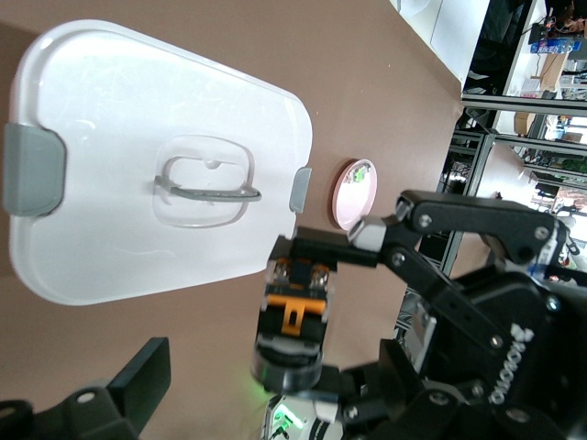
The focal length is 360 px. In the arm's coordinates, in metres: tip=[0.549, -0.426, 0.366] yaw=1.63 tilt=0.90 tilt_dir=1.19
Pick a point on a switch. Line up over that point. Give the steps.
Switch: pixel (292, 316)
Spot straight below the gripper: (274, 358)
Gap right in the image: about 0.006 m
Gap up in the image: about 0.024 m
Image right, in the arm's axes = (cos(yaw), sin(yaw)) = (cos(1.63), sin(1.63)) = (-0.059, 0.998)
Image up, in the arm's axes = (-sin(yaw), cos(yaw)) = (-0.998, -0.059)
Move = gap right * image right + gap up * image up = 0.006 * (-0.059, 0.998) + 0.024 * (-0.998, -0.059) = (-0.024, 0.005) m
Target = tip + move = (0.549, -0.426) + (-0.024, 0.005) = (0.525, -0.421) m
Length of the move = sqrt((-0.024)^2 + 0.005^2) = 0.025 m
Lined up to begin with (within 0.02 m)? 0.025 >= 0.02, so no
